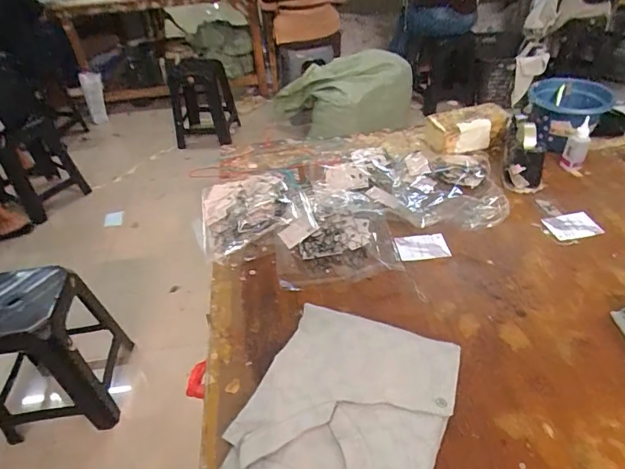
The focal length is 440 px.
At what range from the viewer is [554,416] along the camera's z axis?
627 millimetres

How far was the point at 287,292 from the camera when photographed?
82.1 cm

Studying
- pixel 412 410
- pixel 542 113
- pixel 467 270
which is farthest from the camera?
pixel 542 113

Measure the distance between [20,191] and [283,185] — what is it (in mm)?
1772

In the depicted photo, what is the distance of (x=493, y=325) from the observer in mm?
755

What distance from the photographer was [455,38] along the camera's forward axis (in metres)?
2.59

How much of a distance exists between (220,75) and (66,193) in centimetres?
107.7

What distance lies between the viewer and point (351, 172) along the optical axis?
1066 mm

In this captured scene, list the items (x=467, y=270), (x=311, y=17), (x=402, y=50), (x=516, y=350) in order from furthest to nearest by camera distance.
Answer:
(x=402, y=50) → (x=311, y=17) → (x=467, y=270) → (x=516, y=350)

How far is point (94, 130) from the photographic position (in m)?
2.55

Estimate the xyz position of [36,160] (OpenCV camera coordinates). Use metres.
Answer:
(-1.388, -0.374, 2.233)

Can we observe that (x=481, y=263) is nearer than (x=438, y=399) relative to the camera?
No

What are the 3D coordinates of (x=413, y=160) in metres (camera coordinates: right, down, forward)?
(0.251, -0.183, 1.102)

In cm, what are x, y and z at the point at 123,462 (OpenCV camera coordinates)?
(-56.3, 67.9, 132.3)

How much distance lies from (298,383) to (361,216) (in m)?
0.41

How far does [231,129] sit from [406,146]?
67.33 inches

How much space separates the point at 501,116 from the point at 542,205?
0.948 ft

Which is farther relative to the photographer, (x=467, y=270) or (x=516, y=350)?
(x=467, y=270)

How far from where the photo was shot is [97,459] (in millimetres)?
1326

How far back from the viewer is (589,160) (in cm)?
107.3

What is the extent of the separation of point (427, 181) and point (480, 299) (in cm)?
35.0

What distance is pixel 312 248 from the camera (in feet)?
2.97

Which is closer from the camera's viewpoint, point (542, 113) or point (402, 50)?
point (542, 113)
